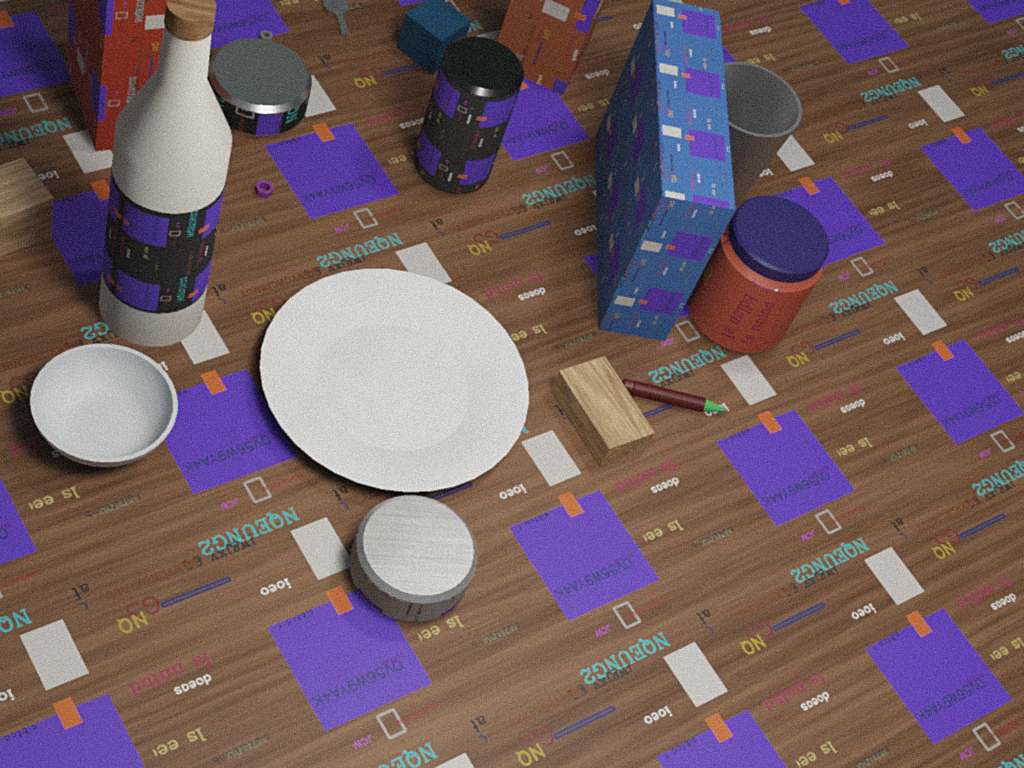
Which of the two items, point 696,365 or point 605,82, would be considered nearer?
point 696,365

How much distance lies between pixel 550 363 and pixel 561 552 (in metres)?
0.170

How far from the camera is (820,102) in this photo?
159.5cm

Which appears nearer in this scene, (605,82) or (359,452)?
(359,452)

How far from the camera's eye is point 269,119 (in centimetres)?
137.5

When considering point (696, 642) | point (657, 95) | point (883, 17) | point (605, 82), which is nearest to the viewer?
point (696, 642)

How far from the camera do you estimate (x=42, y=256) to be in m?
1.269

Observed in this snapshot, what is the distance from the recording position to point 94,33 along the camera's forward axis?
127.2 cm

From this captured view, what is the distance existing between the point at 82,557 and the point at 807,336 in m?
0.623

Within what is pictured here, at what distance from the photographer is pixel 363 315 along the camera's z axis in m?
1.303

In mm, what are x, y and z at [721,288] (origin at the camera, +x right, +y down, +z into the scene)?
(165, -75, 1342)

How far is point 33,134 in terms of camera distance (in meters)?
1.335

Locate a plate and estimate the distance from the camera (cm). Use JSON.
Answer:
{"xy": [394, 380], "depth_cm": 127.9}

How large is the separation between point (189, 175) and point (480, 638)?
1.214 feet

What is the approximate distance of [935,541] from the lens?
4.343 feet

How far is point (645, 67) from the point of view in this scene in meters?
1.350

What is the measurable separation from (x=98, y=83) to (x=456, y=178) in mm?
293

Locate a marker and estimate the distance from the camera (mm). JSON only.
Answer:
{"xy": [670, 396], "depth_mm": 1328}

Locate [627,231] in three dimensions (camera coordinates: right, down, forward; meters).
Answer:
(0.090, -0.118, 1.320)
